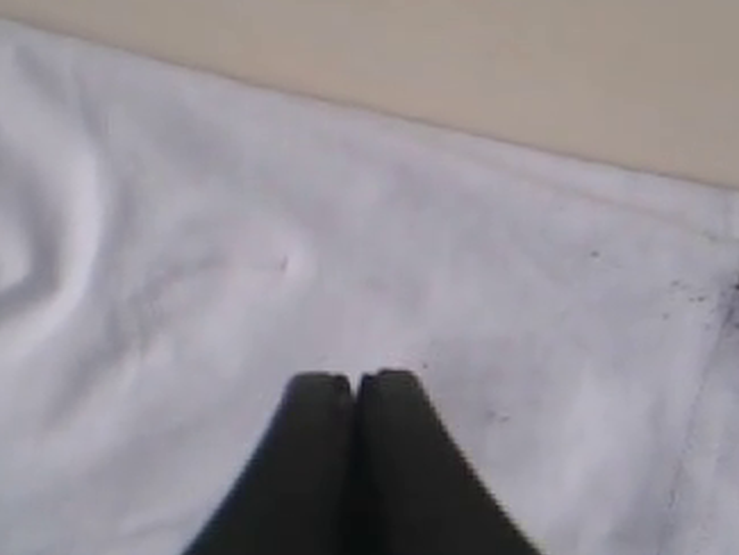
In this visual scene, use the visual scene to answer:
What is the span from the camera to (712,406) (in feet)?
0.88

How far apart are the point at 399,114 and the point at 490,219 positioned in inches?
1.38

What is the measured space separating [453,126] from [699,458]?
0.10 m

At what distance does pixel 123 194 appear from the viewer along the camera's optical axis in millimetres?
273

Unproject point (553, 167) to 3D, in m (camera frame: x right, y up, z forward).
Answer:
(0.046, 0.027, 0.277)

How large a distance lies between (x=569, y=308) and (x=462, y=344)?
0.03 m

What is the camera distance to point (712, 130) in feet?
0.92

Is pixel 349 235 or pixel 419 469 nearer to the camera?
pixel 419 469

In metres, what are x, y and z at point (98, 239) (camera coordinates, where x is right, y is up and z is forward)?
(-0.065, 0.009, 0.270)

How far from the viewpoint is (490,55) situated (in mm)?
283

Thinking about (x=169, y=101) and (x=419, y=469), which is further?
(x=169, y=101)

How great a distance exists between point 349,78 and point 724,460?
127mm

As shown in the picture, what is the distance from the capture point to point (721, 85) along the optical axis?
28.3 centimetres

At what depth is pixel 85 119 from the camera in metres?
0.28

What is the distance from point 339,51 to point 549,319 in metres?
0.09

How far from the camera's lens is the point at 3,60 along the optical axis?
279 mm

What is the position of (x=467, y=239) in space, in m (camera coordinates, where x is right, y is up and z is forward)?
(0.024, 0.009, 0.273)

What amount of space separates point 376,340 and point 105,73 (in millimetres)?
96

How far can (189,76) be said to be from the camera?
27.9 cm

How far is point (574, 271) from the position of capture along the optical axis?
0.27 metres

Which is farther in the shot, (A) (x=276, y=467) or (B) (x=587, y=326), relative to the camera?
(B) (x=587, y=326)
